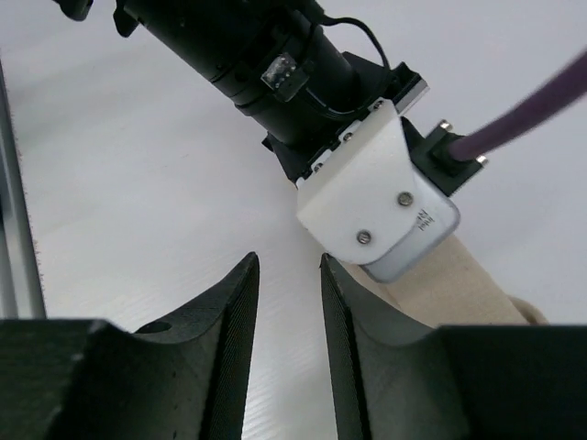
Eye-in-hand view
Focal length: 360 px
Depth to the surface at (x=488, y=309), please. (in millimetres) Approximately 228 millimetres.
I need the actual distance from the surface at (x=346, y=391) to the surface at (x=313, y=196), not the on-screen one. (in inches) Approximately 3.1 inches.
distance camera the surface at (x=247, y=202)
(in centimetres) Approximately 29.8 centimetres.
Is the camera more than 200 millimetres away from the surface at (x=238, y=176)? Yes.
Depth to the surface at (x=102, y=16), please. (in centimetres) Approximately 42.1 centimetres.
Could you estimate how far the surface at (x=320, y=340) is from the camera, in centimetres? Approximately 24.6 centimetres.
